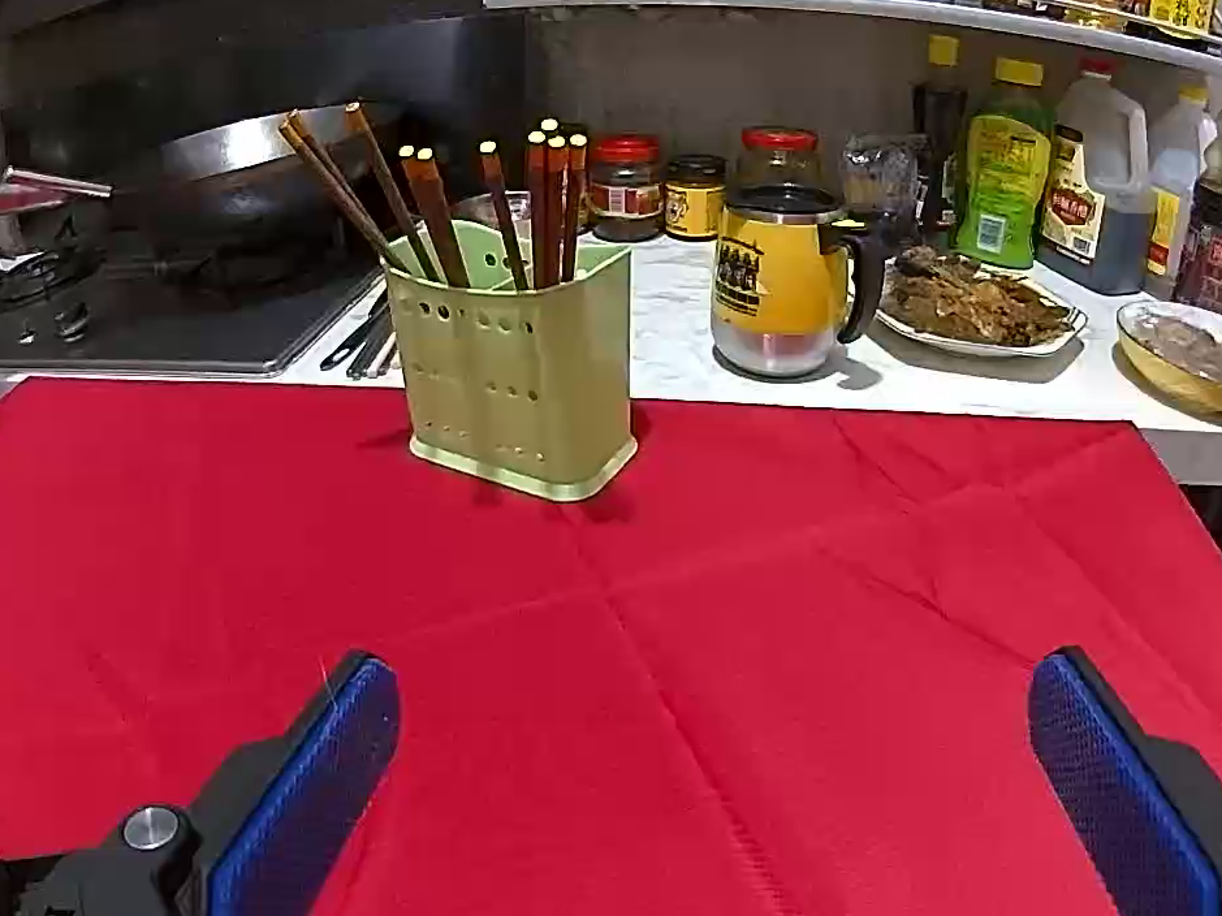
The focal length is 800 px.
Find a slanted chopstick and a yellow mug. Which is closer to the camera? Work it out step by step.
Slanted chopstick: at (422, 172), depth ~ 32.5 cm
Yellow mug: at (798, 272), depth ~ 55.7 cm
Depths: 32.5 < 55.7
Answer: slanted chopstick
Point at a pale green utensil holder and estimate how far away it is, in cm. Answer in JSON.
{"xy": [515, 384], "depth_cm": 43.7}
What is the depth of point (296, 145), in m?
0.365
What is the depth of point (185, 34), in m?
0.795
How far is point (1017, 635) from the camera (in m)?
0.378
